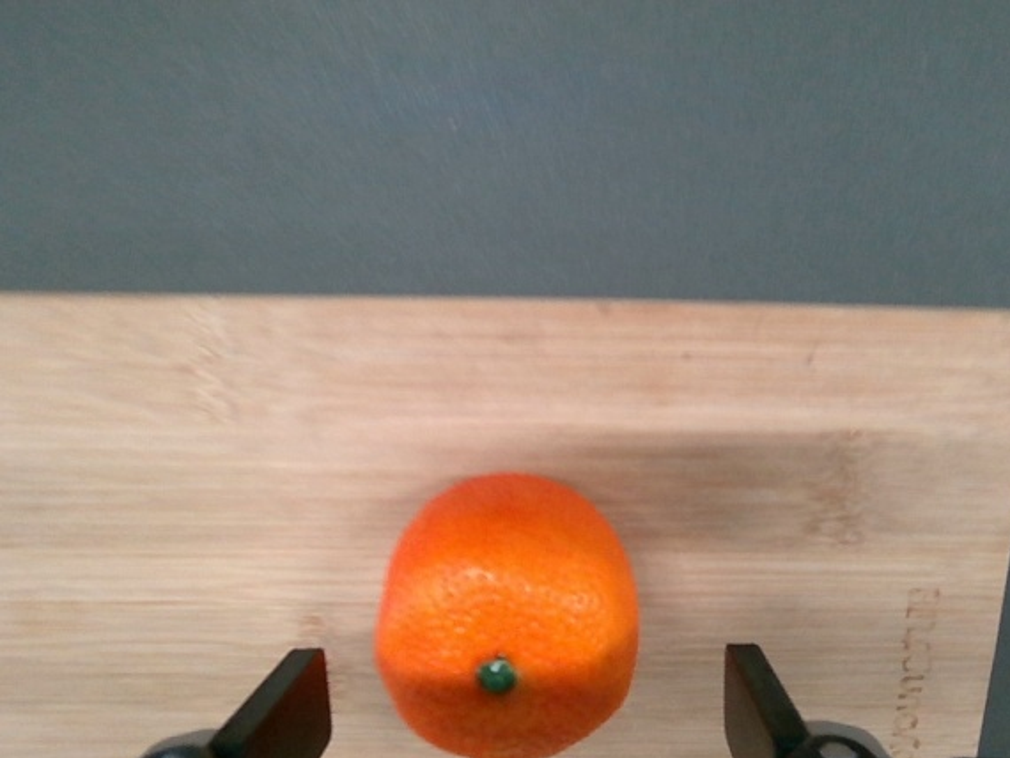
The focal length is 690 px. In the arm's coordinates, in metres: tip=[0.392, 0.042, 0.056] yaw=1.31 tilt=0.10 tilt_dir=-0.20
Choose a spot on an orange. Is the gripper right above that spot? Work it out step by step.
Orange: pixel (505, 636)
Going straight down, the gripper lands at: (529, 692)
Error right in the picture: about -0.003 m
Error up in the picture: about 0.020 m
Picture right, in the arm's axes = (cos(yaw), sin(yaw)) = (cos(1.31), sin(1.31)) = (0.258, 0.966)
Picture up, in the arm's axes = (-sin(yaw), cos(yaw)) = (-0.966, 0.258)
Move = error right * picture right + error up * picture up = -0.003 * (0.258, 0.966) + 0.020 * (-0.966, 0.258) = (-0.020, 0.002) m
New position = tip + move = (0.392, 0.042) + (-0.020, 0.002) = (0.372, 0.044) m
Distance to move = sqrt((-0.020)^2 + 0.002^2) = 0.02010 m
Lined up (within 0.02 m)? 0.02010 >= 0.02, so no
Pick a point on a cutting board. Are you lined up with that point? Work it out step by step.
Cutting board: pixel (218, 461)
Going straight down, the gripper lands at: (529, 692)
Error right in the picture: about -0.092 m
Error up in the picture: about 0.048 m
Picture right, in the arm's axes = (cos(yaw), sin(yaw)) = (cos(1.31), sin(1.31)) = (0.258, 0.966)
Picture up, in the arm's axes = (-sin(yaw), cos(yaw)) = (-0.966, 0.258)
Move = error right * picture right + error up * picture up = -0.092 * (0.258, 0.966) + 0.048 * (-0.966, 0.258) = (-0.070, -0.076) m
New position = tip + move = (0.392, 0.042) + (-0.070, -0.076) = (0.322, -0.034) m
Distance to move = sqrt((-0.070)^2 + (-0.076)^2) = 0.103 m
Lined up (within 0.02 m)? 0.103 >= 0.02, so no
